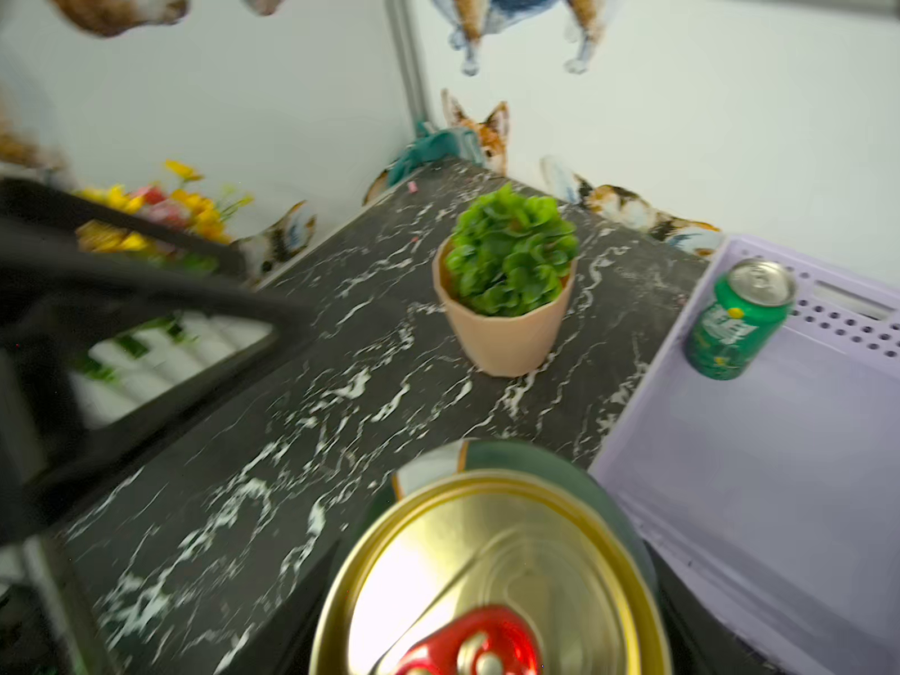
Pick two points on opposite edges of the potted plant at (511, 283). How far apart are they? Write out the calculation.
Physical size ≈ 14.6 cm
Edges: (434, 260), (568, 300)
Size in the image = √((568 - 434)² + (300 - 260)²) = 140 px
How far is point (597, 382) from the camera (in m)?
0.431
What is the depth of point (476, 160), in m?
0.717
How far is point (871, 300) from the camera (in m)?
0.375
